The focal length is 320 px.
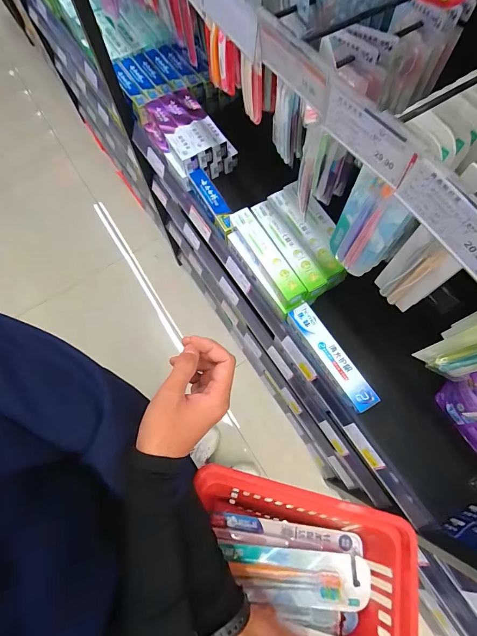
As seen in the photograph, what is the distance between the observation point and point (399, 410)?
2.337 feet

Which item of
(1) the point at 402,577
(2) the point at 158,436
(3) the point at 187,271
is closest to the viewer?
(2) the point at 158,436

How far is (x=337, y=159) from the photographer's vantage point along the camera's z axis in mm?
441

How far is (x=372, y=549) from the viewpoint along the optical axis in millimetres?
455

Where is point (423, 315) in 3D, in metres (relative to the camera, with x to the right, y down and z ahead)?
(0.395, -0.006, 0.691)

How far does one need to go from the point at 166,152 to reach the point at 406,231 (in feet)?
2.077

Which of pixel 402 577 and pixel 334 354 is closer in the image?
pixel 402 577

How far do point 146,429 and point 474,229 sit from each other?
0.968 ft

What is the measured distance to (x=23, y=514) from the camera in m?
0.226

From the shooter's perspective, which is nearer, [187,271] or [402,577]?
[402,577]

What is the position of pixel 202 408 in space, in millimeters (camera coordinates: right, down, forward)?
(-32, 80, 288)

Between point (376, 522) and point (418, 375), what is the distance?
38.7 cm

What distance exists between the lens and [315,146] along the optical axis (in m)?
0.403

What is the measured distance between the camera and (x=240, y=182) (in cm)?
87.2

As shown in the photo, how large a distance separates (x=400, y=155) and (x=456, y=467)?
24.41 inches

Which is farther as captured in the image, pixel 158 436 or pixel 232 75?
pixel 232 75

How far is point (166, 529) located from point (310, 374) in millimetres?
420

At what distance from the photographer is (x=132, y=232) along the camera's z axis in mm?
1815

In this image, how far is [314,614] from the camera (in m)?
0.440

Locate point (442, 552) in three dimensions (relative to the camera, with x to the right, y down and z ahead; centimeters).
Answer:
(31.6, 36.4, 50.3)

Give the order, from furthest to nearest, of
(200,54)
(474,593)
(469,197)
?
1. (200,54)
2. (474,593)
3. (469,197)

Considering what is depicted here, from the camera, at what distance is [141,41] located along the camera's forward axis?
2.963 ft

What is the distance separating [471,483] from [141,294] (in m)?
1.435
